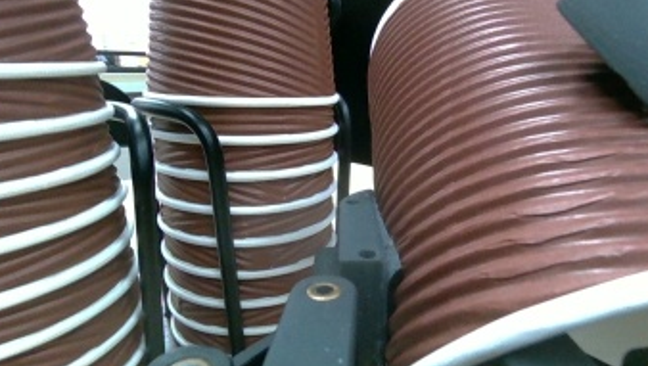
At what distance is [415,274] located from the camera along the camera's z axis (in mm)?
75

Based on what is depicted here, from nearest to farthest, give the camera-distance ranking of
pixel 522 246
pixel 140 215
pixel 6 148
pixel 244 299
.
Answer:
1. pixel 522 246
2. pixel 6 148
3. pixel 140 215
4. pixel 244 299

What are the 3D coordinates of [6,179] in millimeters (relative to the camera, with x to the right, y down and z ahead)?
(-78, -1, 107)

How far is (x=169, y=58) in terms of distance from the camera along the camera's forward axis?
0.167 metres

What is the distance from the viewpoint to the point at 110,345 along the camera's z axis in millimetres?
135

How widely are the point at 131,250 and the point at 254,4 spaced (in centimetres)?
10.1

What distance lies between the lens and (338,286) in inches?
2.81

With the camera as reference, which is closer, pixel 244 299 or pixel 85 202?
pixel 85 202

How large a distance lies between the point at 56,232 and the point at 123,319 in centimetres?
4.2

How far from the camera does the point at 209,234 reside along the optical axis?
175 millimetres

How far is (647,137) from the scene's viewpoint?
6.5 cm

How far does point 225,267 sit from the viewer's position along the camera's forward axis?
170 mm

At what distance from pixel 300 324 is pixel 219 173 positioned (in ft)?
0.344

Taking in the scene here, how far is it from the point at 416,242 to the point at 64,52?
0.366ft

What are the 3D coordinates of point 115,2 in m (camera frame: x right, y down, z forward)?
(-0.875, -0.760, 1.830)

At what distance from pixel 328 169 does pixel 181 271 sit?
0.081 m

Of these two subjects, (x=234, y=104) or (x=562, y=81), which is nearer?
(x=562, y=81)

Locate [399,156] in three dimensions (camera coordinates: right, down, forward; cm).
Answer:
(1.8, -0.6, 9.8)

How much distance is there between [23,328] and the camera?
0.115 metres

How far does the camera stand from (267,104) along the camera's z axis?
0.163 metres

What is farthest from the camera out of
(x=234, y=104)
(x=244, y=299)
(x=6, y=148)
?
(x=244, y=299)

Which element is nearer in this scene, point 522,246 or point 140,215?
point 522,246
